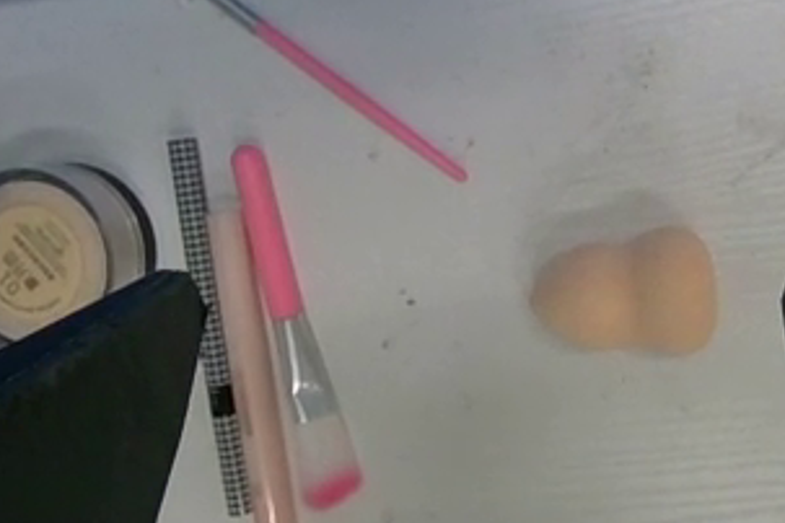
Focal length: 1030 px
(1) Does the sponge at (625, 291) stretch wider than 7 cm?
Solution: No.
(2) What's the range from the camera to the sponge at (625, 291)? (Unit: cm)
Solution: Approximately 29.8 cm.
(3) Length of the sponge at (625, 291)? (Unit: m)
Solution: Approximately 0.056 m.
